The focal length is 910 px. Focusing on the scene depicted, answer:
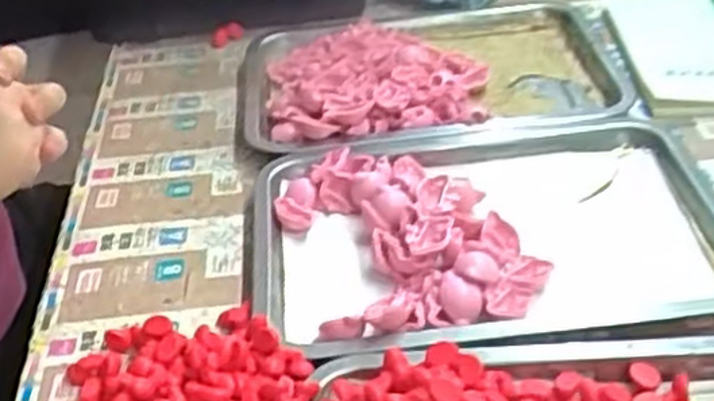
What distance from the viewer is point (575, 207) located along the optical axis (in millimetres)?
669

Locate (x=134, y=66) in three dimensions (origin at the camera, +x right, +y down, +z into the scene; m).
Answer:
(-0.224, -0.134, 0.906)

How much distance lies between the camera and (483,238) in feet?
2.004

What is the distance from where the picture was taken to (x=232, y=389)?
499mm

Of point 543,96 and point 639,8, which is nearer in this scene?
point 543,96

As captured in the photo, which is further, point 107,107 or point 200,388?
point 107,107

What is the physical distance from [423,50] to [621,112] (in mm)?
198

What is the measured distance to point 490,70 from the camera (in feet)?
2.749

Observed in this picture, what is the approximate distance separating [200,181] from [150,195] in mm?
41

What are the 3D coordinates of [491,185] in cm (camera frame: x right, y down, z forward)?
(10.1, -1.1, 68.1)

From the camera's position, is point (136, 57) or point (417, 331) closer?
point (417, 331)

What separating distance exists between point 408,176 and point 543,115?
6.35 inches

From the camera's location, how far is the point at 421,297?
1.827 ft

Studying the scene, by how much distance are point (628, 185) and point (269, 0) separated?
44.7 cm

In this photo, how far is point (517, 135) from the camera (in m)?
0.740

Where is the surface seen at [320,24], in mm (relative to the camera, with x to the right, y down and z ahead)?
(-37, -177, 911)

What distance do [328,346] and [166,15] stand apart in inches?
20.80

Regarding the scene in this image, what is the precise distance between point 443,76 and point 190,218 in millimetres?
268

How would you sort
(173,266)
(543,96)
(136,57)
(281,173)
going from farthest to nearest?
(136,57) → (543,96) → (281,173) → (173,266)

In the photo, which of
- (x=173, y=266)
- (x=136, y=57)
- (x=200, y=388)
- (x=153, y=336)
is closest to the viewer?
(x=200, y=388)

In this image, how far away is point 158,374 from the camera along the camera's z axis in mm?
515

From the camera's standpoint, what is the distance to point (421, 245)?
59.0 cm

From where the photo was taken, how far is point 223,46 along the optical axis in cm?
93.2
